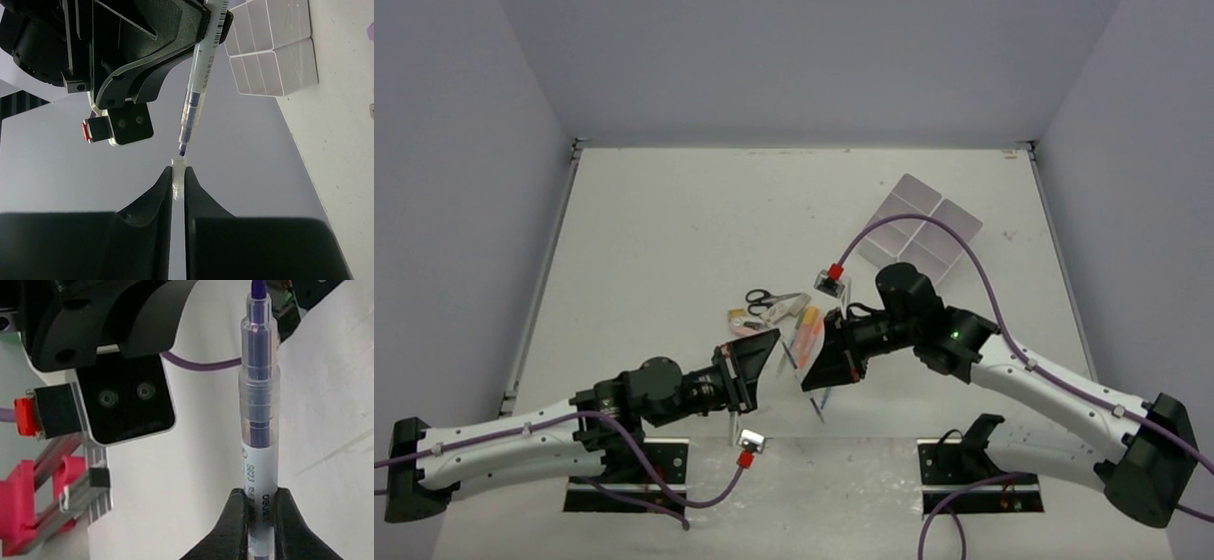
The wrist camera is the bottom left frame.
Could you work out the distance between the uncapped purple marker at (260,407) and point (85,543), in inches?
29.6 in

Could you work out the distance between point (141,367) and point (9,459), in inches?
85.5 in

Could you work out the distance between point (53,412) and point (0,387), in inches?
87.5 in

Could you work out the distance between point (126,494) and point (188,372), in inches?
8.2 in

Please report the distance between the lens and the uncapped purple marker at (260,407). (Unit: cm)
12.0 cm

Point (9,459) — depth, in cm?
226.1 cm

